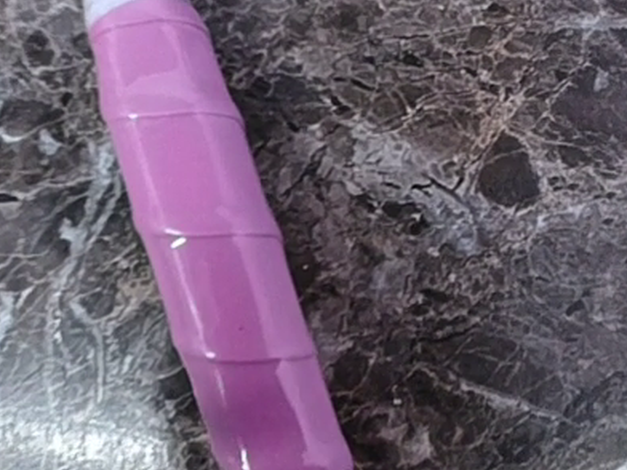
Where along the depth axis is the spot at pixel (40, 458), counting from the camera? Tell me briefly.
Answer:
Around 0.122 m.
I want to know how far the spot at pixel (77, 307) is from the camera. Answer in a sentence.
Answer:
The spot at pixel (77, 307) sits about 0.121 m away.
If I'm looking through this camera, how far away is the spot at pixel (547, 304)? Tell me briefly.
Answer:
About 0.125 m.
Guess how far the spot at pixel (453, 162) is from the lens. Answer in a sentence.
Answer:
Its depth is about 0.123 m.
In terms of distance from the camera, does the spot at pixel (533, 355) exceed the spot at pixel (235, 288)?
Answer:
Yes.
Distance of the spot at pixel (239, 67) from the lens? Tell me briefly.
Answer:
Somewhere near 0.121 m.
